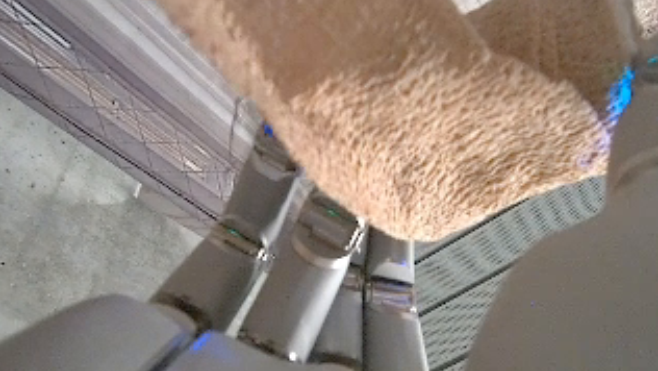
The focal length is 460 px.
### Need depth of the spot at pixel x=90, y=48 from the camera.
Depth: 63.2 cm.

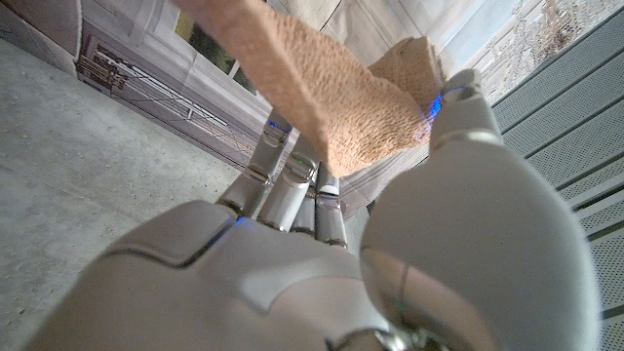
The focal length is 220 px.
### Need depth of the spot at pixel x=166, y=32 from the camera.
Depth: 44.3 cm.

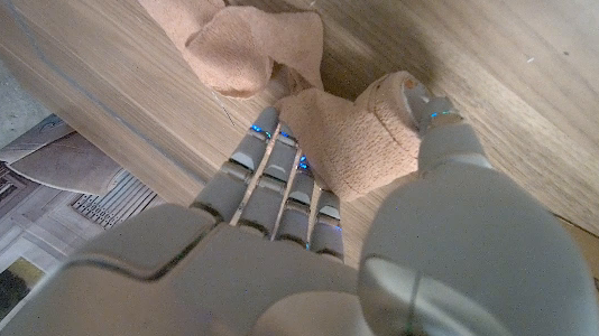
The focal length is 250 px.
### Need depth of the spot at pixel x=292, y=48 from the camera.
Depth: 15.8 cm.

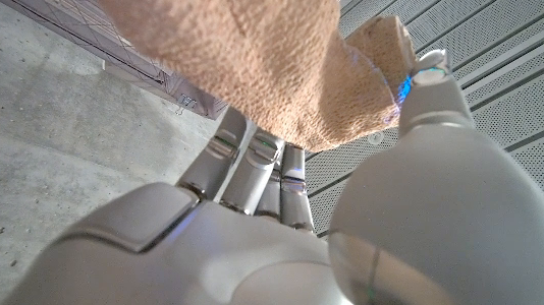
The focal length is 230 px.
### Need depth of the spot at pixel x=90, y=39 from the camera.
Depth: 56.4 cm.

